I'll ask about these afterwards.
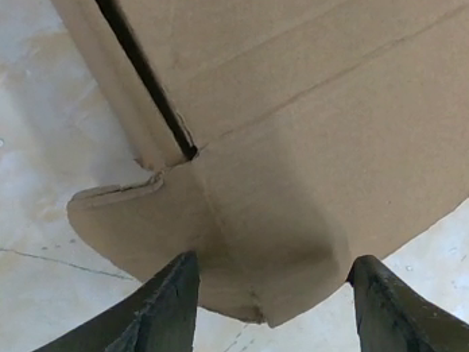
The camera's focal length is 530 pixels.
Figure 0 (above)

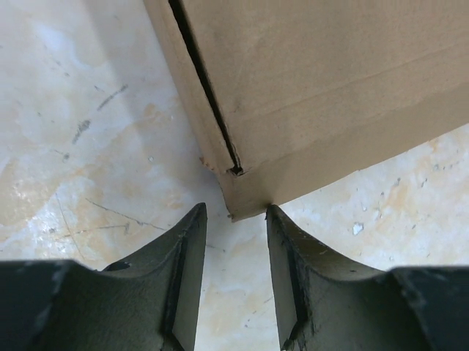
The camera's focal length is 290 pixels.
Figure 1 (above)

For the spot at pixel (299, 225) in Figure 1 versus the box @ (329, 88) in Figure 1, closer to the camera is the box @ (329, 88) in Figure 1.
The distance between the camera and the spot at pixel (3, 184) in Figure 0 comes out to 18.1 centimeters.
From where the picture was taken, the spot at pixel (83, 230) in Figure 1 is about 14.9 centimeters away.
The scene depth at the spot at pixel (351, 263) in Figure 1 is 7.8 centimeters.
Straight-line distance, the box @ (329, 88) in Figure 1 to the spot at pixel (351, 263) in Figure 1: 6.5 centimeters.
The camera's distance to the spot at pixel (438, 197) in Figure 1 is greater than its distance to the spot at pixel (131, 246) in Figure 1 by 5.0 centimeters.
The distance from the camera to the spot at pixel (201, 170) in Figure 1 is 16.1 centimeters.
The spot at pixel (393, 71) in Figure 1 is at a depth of 11.2 centimeters.
